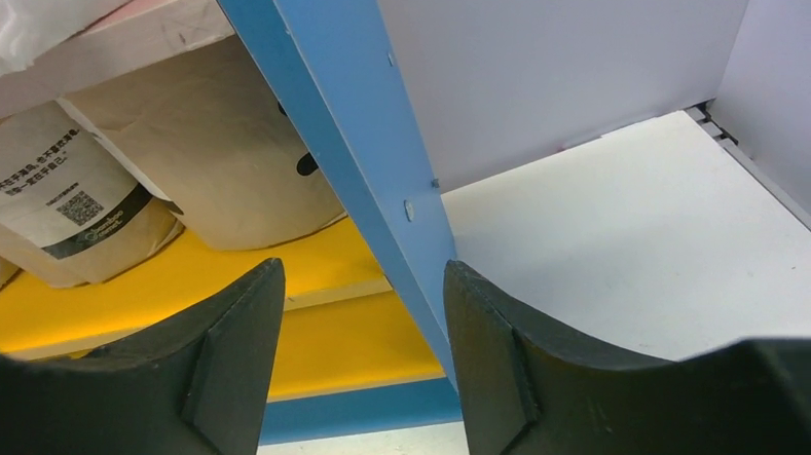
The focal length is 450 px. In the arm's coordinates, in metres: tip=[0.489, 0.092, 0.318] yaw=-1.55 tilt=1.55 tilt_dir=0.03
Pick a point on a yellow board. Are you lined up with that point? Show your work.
Yellow board: at (40, 321)
Where the gripper would land, going straight down: (481, 449)
Offset right in the image ≈ -0.198 m
Offset up in the image ≈ 0.026 m
Image right, in the arm's axes = (cos(yaw), sin(yaw)) = (cos(-1.55), sin(-1.55)) = (0.021, -1.000)
Image up, in the arm's axes = (-sin(yaw), cos(yaw)) = (1.000, 0.021)
Move = offset right × image right + offset up × image up = -0.198 × (0.021, -1.000) + 0.026 × (1.000, 0.021) = (0.022, 0.199) m
Goal = tip + move = (0.489, 0.092) + (0.022, 0.199) = (0.511, 0.291) m
Length of the move = √(0.022² + 0.199²) = 0.200 m
Lined up (within 0.02 m)? 0.200 ≥ 0.02, so no
